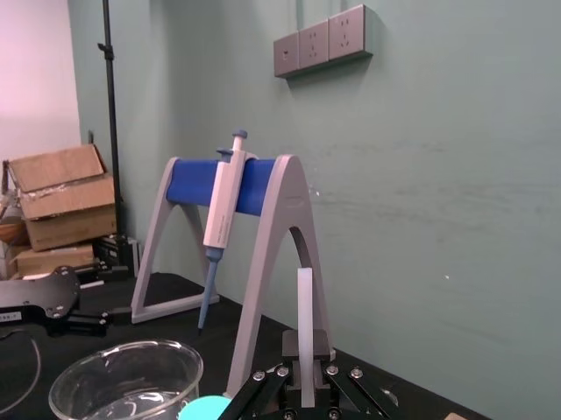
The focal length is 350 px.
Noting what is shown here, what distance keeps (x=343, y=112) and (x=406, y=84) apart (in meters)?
0.152

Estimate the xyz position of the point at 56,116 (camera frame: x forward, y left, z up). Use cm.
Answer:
(222.2, 147.8, 64.4)

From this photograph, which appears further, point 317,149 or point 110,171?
point 110,171

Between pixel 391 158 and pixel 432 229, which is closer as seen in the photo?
pixel 432 229

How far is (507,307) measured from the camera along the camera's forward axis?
1.869 feet

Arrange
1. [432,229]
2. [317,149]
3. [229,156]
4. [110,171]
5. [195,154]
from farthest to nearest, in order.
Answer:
1. [110,171]
2. [195,154]
3. [317,149]
4. [432,229]
5. [229,156]

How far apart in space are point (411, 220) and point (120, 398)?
57.2 centimetres

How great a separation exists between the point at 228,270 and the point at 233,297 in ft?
0.292

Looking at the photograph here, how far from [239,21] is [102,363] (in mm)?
988

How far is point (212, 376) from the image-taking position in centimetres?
42.7

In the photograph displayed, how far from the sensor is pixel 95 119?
205.3 cm

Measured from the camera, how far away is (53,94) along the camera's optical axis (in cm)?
219.5

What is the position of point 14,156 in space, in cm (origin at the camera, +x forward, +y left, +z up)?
(209.8, 165.4, 36.6)

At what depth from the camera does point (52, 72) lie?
2173mm

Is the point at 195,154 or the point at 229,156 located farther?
the point at 195,154

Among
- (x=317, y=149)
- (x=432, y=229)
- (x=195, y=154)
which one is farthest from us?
(x=195, y=154)

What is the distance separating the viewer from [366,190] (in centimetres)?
74.2

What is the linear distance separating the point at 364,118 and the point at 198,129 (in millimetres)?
673

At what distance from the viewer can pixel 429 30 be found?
61.3cm

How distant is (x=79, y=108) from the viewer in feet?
7.479

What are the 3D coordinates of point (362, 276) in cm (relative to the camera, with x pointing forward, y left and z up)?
(77.3, -17.6, -13.8)

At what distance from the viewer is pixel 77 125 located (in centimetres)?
230.8

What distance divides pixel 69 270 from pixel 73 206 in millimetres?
1378
